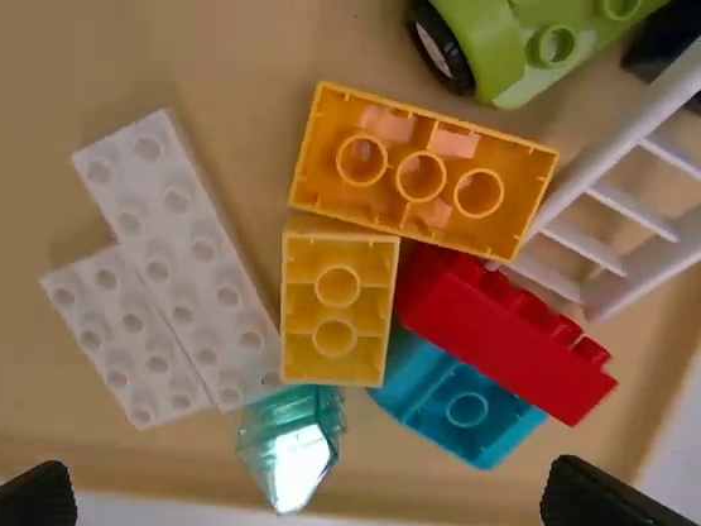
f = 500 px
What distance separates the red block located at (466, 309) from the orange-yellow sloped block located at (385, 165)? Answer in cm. About 4.7 centimeters.
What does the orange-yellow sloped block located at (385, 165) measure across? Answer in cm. About 3.2 centimeters.
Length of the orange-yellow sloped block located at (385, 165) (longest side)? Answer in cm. About 6.5 centimeters.
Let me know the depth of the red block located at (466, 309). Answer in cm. About 14.1 centimeters.
